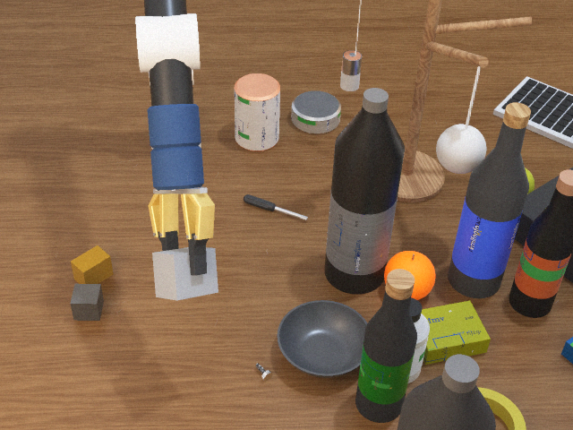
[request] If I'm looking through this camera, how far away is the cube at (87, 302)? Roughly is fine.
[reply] around 1161 millimeters
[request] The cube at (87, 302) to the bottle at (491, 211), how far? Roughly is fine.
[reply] around 542 millimeters
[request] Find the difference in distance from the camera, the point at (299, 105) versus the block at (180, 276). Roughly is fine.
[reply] around 516 millimeters
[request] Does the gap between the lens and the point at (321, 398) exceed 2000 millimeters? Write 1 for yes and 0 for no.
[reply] 0
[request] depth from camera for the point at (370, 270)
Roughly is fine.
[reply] around 1201 millimeters
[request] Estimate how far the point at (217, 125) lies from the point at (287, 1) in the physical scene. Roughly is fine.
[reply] around 438 millimeters
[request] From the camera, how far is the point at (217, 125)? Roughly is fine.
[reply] around 1499 millimeters
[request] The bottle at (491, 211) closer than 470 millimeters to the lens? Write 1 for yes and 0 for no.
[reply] 0
